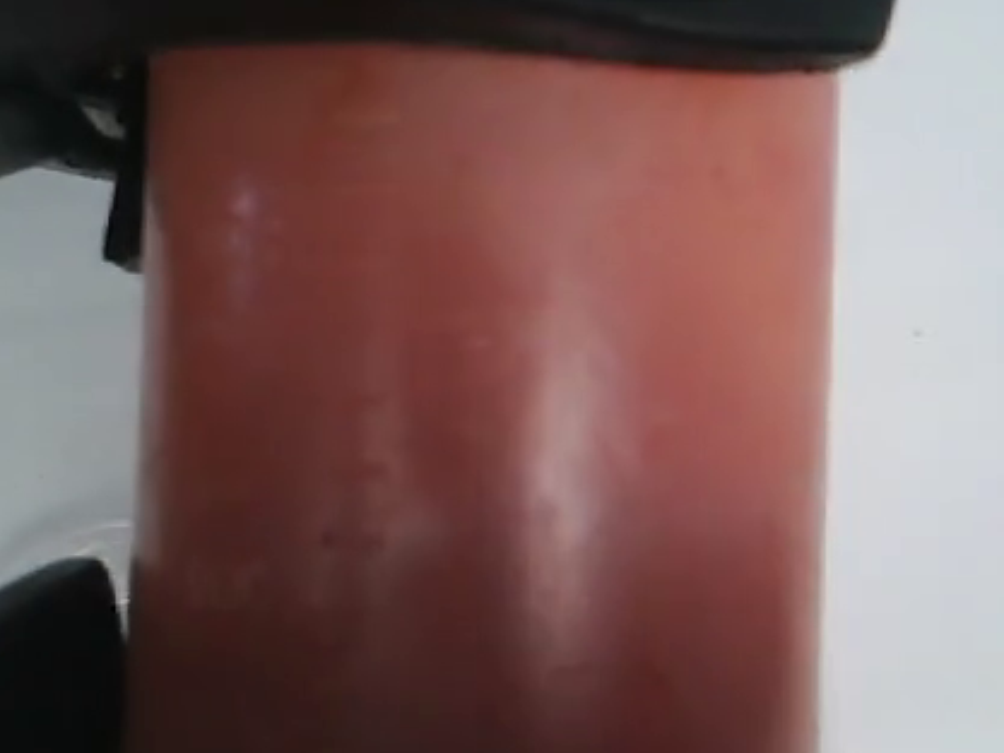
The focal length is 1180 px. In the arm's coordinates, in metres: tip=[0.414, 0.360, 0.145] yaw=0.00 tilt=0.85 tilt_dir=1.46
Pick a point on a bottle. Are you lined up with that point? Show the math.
Bottle: at (487, 518)
Going straight down, the gripper lands at: (606, 706)
Gap right in the image ≈ -0.015 m
Gap up in the image ≈ 0.003 m
Image right, in the arm's axes = (cos(yaw), sin(yaw)) = (cos(0.00), sin(0.00)) = (1.000, 0.000)
Image up, in the arm's axes = (-sin(yaw), cos(yaw)) = (0.000, 1.000)
Move = gap right · image right + gap up · image up = -0.015 · (1.000, 0.000) + 0.003 · (0.000, 1.000) = (-0.015, 0.003) m
Goal = tip + move = (0.414, 0.360) + (-0.015, 0.003) = (0.399, 0.363) m
Distance to move = √((-0.015)² + 0.003²) = 0.015 m
Lined up (within 0.02 m)? 0.015 < 0.02, so yes
